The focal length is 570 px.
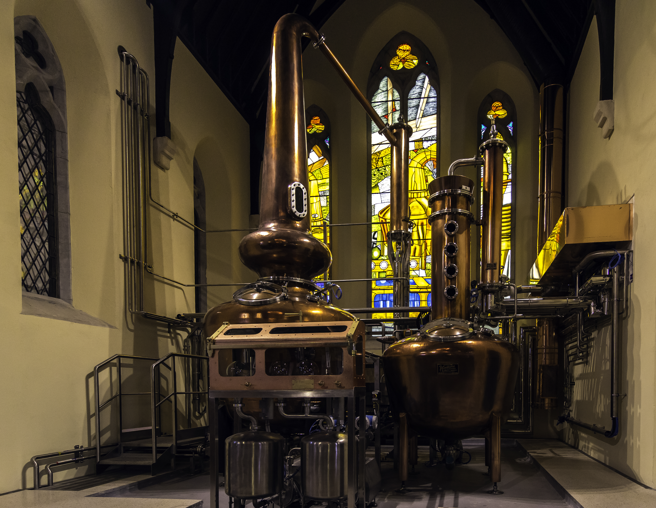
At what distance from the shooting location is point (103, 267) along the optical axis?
6.18 m

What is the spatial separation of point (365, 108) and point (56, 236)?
4.24 m

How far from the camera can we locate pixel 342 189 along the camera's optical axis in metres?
10.5

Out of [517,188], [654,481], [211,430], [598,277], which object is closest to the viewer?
[211,430]

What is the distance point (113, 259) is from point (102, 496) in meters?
2.63

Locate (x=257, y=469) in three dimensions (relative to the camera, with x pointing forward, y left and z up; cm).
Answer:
(342, 42, -128)

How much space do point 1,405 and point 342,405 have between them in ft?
9.07

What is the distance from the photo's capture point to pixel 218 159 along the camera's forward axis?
9508 millimetres

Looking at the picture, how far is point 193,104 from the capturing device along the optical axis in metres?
8.51

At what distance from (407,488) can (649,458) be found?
6.33 ft

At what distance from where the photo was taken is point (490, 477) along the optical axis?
5484mm

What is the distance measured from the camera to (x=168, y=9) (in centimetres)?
745

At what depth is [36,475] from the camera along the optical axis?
4.77 m

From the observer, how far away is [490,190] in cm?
621

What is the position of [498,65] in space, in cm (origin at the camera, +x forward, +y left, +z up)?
(1023, -304, 336)

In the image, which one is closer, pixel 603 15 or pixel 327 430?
pixel 327 430

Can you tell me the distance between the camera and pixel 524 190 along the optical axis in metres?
9.86

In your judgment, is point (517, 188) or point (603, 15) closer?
point (603, 15)

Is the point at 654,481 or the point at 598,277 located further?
the point at 598,277

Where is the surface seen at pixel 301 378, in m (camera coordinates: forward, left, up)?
(3.41, 0.16, -0.74)

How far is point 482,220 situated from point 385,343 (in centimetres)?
177

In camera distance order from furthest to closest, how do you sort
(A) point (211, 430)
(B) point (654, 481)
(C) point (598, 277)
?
(C) point (598, 277)
(B) point (654, 481)
(A) point (211, 430)

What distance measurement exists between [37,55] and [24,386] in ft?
11.3
